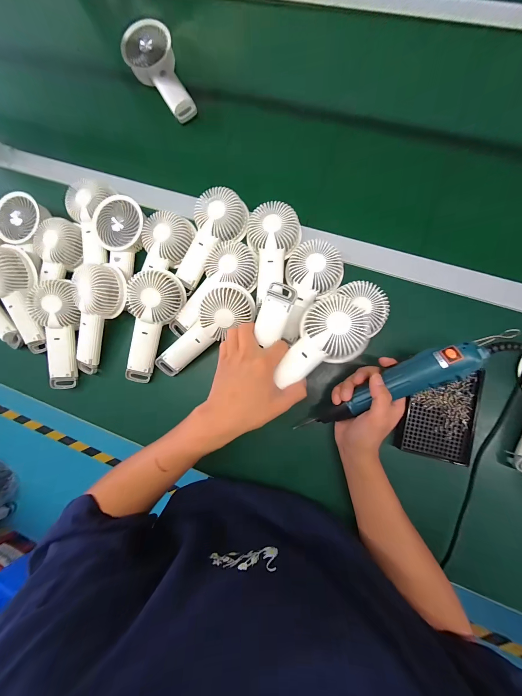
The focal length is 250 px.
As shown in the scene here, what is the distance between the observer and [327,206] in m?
0.49

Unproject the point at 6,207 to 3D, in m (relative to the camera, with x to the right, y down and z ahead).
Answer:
(-0.446, -0.247, 0.429)

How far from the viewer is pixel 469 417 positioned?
34.1cm

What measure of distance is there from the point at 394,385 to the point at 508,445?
0.21 metres

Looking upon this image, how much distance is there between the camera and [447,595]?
0.942 ft

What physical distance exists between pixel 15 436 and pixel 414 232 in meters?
1.91

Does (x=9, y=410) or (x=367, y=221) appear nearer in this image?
(x=367, y=221)

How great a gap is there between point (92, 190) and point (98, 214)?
0.04m

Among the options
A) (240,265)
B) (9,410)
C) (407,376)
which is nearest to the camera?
(407,376)

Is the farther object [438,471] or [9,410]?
[9,410]

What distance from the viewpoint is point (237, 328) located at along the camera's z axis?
33.1 cm

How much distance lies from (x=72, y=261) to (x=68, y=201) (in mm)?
104

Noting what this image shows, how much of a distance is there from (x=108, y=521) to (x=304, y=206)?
0.60 m

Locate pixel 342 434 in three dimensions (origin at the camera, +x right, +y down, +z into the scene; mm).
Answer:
(113, 120, 340)

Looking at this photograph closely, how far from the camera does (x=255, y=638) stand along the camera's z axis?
19.8cm

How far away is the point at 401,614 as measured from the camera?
0.23 metres

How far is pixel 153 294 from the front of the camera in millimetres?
367

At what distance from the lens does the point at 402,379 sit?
30.3cm

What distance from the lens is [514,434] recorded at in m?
0.35

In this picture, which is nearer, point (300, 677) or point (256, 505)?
point (300, 677)

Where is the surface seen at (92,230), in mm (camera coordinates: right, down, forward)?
(-287, -200, 418)

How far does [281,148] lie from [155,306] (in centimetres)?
38.5

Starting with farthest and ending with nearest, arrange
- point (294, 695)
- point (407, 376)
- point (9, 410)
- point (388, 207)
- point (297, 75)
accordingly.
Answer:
1. point (9, 410)
2. point (297, 75)
3. point (388, 207)
4. point (407, 376)
5. point (294, 695)
